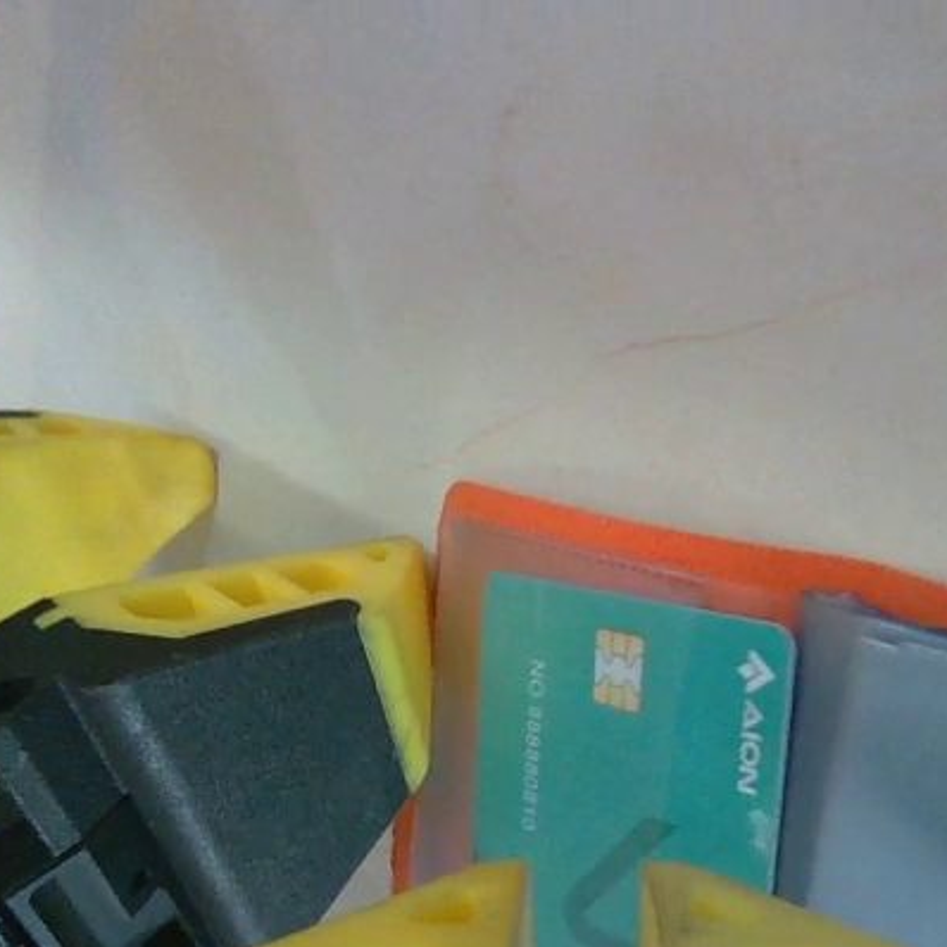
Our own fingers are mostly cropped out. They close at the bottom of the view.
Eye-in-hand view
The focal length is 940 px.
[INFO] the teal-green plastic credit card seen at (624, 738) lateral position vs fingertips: Right by 0.6 cm.
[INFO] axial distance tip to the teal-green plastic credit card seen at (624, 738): 4.7 cm.
